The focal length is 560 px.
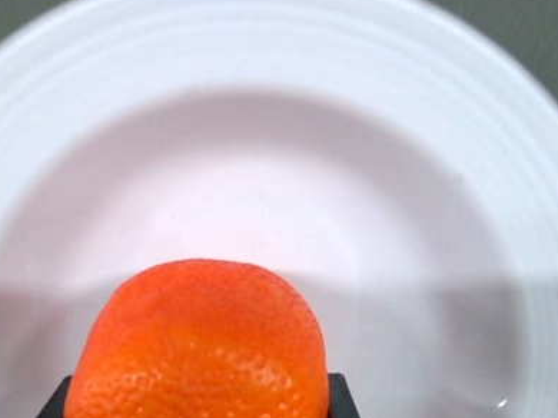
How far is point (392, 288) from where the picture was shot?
181mm

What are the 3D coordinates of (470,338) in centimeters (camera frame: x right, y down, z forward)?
(5.9, 4.0, 17.6)

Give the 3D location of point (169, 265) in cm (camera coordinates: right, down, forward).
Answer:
(-3.0, 1.5, 14.8)

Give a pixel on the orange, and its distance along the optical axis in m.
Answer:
(198,401), 0.117 m

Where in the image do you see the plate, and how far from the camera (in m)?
[251,52], 0.152 m

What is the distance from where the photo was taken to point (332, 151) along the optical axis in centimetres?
16.9

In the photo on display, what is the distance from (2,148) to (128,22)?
50 millimetres

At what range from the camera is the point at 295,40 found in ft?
0.499

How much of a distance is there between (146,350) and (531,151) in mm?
116

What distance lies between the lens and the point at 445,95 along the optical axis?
0.513ft

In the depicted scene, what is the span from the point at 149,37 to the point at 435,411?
0.145m

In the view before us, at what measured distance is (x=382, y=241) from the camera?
178 millimetres

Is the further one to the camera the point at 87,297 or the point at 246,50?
the point at 87,297

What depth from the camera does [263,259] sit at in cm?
17.9

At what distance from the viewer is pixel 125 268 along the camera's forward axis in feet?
0.575

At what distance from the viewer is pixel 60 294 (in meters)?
0.170

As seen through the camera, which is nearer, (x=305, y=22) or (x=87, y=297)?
(x=305, y=22)

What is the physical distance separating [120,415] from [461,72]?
123 millimetres
